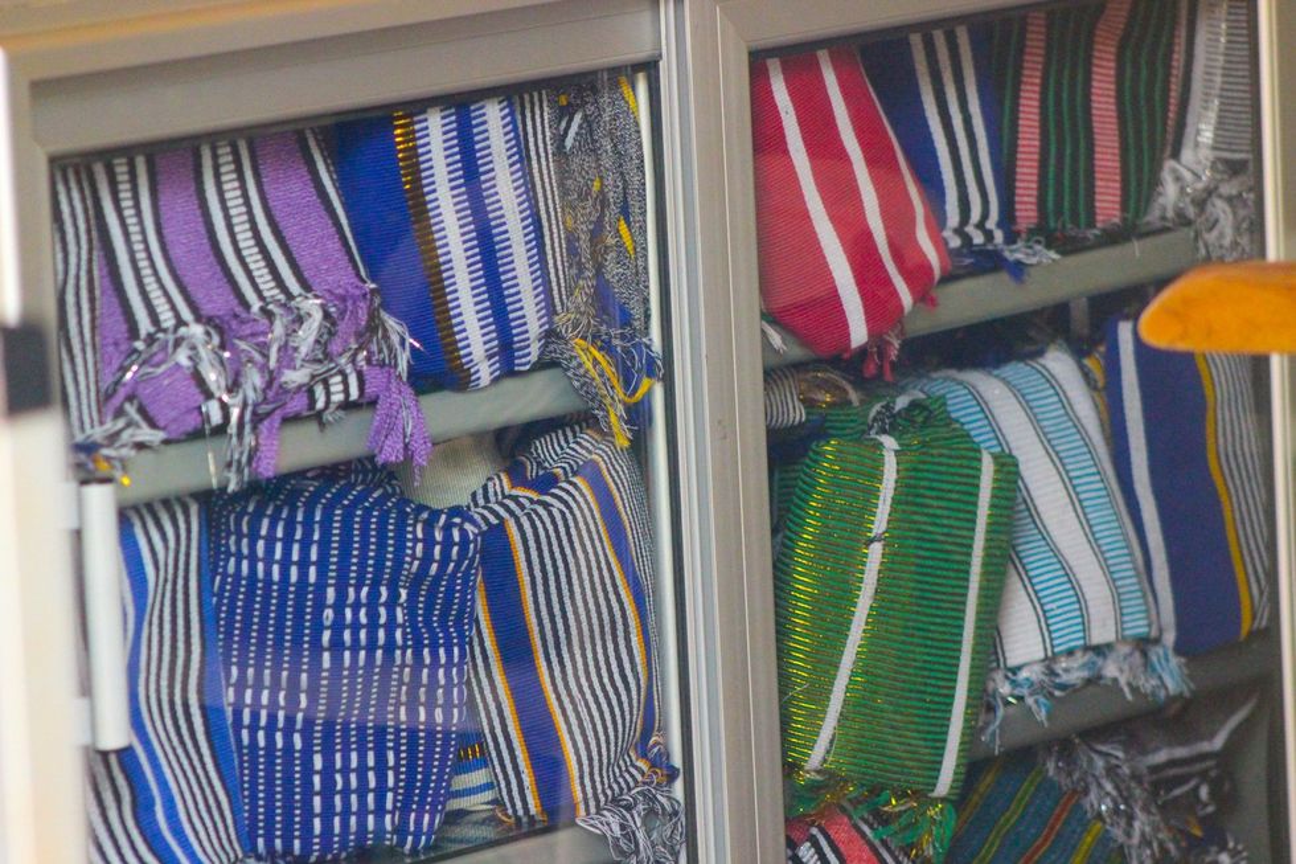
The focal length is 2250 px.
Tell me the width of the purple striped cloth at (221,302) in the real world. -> roughly 0.30 m
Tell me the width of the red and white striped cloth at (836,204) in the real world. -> roughly 0.15 m
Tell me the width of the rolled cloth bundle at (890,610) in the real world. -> roughly 0.20 m
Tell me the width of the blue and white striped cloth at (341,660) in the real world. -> roughly 0.20 m
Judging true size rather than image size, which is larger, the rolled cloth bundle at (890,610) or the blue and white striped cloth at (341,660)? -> The rolled cloth bundle is the bigger object.
